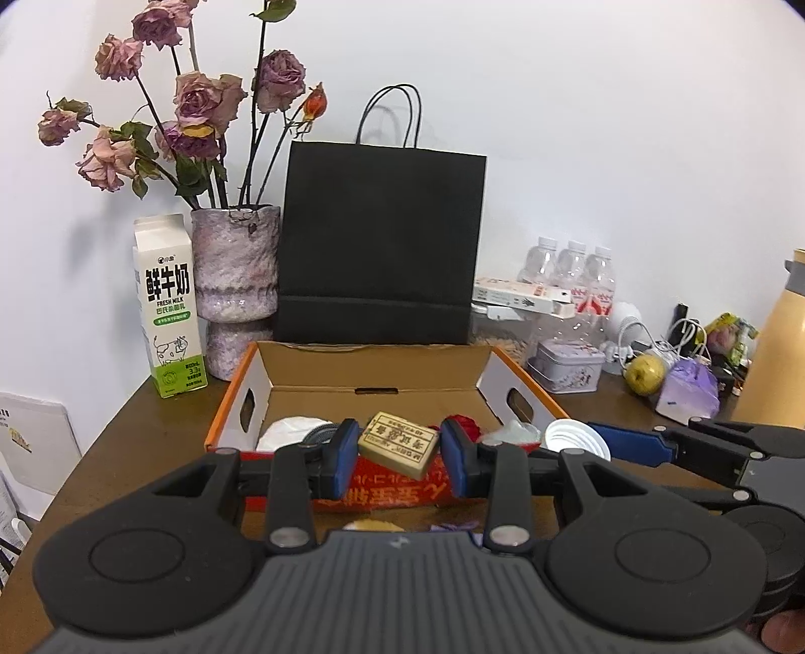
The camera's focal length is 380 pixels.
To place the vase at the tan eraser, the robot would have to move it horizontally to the right in the image.
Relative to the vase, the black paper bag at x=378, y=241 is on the right in the image.
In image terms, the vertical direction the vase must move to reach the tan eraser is down.
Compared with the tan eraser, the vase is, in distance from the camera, farther.
